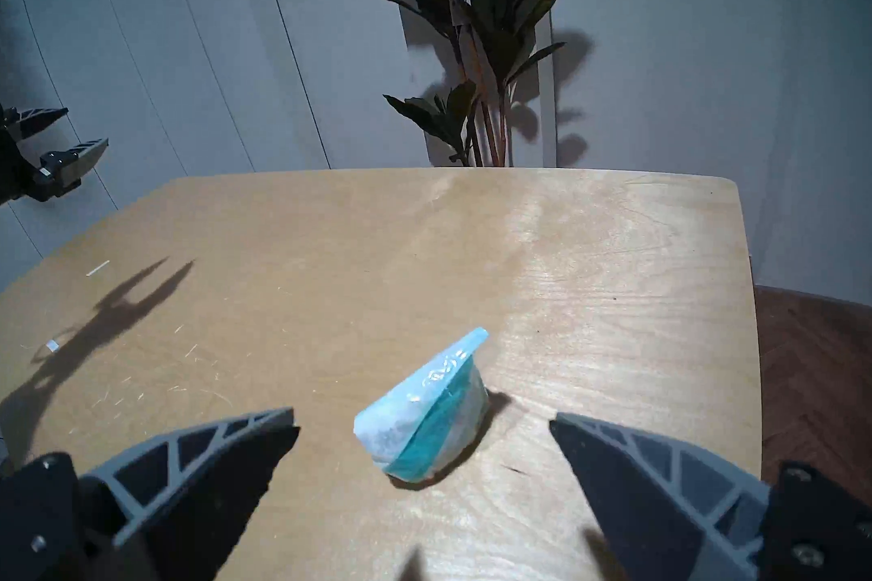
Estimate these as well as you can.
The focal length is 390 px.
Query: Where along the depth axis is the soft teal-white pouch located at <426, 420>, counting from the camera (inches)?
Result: 7.5 inches
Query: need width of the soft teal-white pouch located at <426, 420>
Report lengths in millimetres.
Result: 47 millimetres
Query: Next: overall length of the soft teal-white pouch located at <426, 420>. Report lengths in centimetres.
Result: 6.8 centimetres
